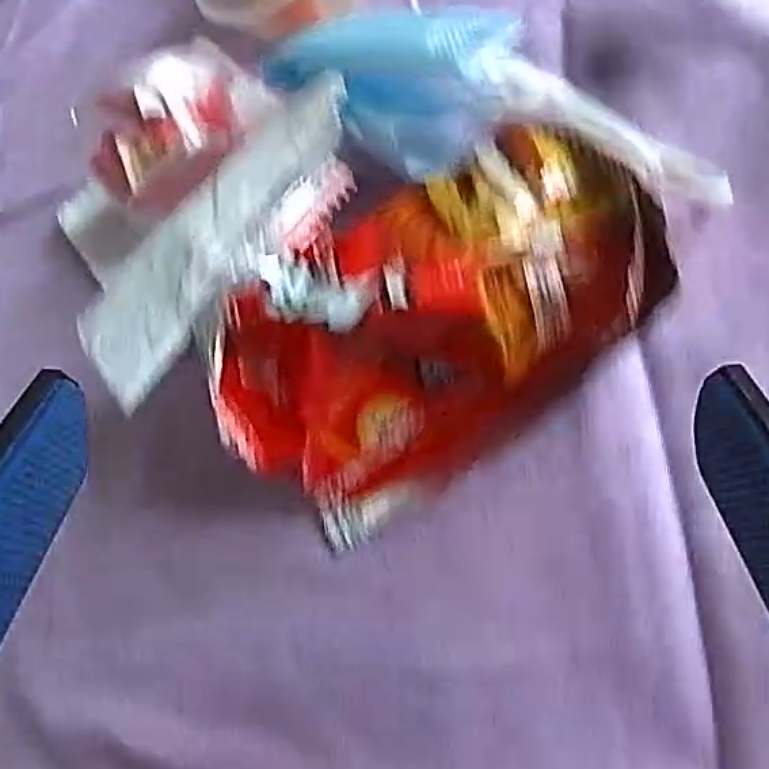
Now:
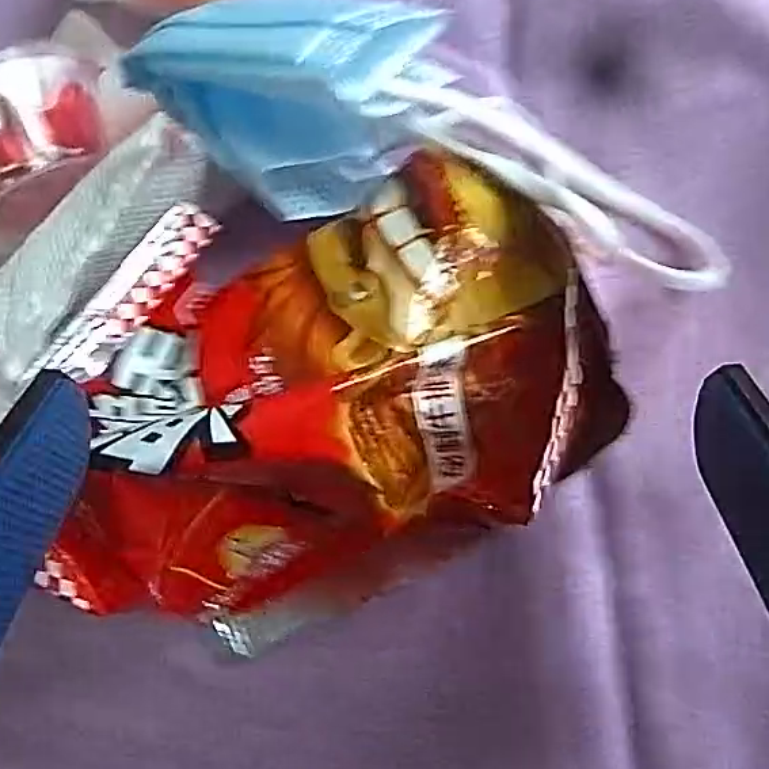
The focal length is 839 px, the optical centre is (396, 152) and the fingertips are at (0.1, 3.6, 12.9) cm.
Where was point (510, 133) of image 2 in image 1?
[577, 106]
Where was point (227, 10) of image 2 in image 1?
[356, 22]
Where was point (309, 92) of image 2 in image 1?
[437, 73]
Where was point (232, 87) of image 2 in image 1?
[373, 71]
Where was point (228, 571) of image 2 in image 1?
[362, 441]
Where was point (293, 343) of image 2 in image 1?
[421, 255]
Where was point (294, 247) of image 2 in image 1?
[414, 194]
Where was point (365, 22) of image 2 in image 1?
[468, 25]
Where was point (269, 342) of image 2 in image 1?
[400, 259]
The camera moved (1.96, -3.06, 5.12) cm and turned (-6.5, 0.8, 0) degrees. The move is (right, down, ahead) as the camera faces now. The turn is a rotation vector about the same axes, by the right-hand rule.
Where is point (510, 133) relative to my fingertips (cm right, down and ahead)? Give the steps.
Same point in image 1: (577, 106)
Lens distortion: small
Corrected for the turn = (577, 106) rotated by (6.5, -0.8, 0) degrees = (567, 10)
Parallax in y = 10 - 133 = -123 px
Pixels from centre = 10 - 152 = -142 px
Depth = (focal length * move down - pixels from centre * move ahead) / parallax = (839 * (-3.06) - (-142) * 5.12) / (-123) = (-2567.34 - (-727.04)) / (-123) = -1840.3 / (-123) = 15.0 cm
Right of the camera = (x - centre x) * depth / focal length = (510 - 396) * 15.0 / 839 = 2.0 cm
Down from the camera = (y - centre y) * depth / focal length = (133 - 152) * 15.0 / 839 = -0.3 cm
Offset = (right, down, depth) - fingertips = (2.0, -0.3, 15.0) - (0.1, 3.6, 12.9) = (1.9, -3.9, 2.1) cm
Between the fingers? no
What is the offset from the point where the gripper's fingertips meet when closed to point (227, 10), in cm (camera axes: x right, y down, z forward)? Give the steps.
Same point in image 1: (356, 22)
Lens distortion: small
Corrected for the turn = (356, 22) rotated by (6.5, -0.8, 0) degrees = (343, -78)
Parallax in x = 343 - 227 = 116 px
Pixels from centre = 343 - 396 = -53 px
Depth = (focal length * move right - pixels from centre * move ahead) / parallax = (839 * 1.96 - (-53) * 5.12) / 116 = (1644.44 - (-271.36)) / 116 = 1915.8 / 116 = 16.5 cm
Right of the camera = (x - centre x) * depth / focal length = (227 - 396) * 16.5 / 839 = -3.3 cm
Down from the camera = (y - centre y) * depth / focal length = (10 - 152) * 16.5 / 839 = -2.8 cm
Offset = (right, down, depth) - fingertips = (-3.3, -2.8, 16.5) - (0.1, 3.6, 12.9) = (-3.4, -6.4, 3.6) cm
Between the fingers? no
